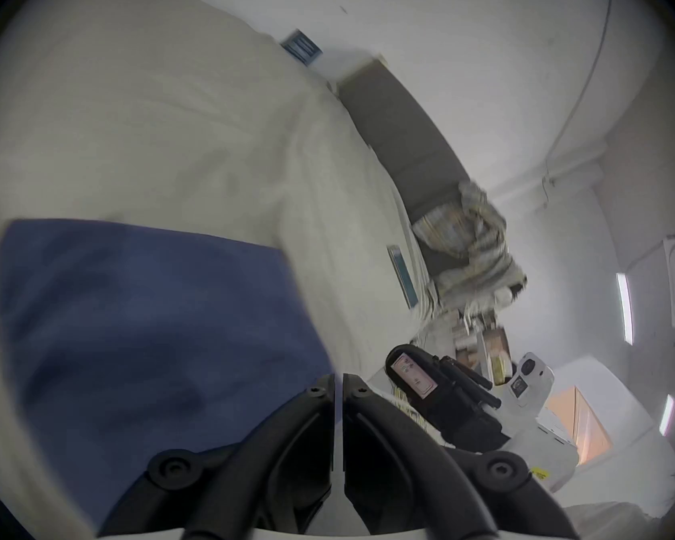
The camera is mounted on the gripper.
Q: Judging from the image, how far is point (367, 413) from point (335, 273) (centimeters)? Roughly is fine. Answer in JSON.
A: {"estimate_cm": 25}
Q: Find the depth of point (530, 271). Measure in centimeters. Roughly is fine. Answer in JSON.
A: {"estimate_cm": 358}
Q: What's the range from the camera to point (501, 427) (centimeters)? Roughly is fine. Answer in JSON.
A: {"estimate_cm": 11}
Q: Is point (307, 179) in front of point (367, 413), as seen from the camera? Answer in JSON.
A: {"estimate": false}
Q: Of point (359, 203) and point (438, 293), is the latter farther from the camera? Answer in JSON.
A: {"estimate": true}
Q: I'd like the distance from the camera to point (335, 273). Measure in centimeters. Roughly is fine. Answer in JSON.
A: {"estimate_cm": 32}
